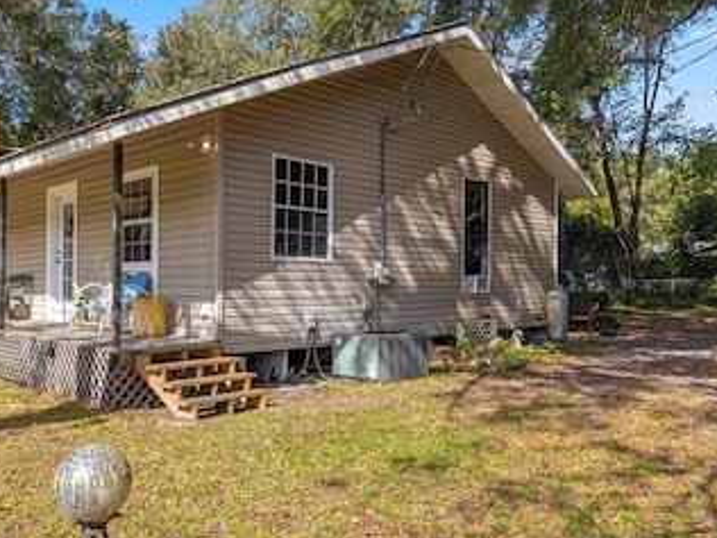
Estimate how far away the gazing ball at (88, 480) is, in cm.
222.1
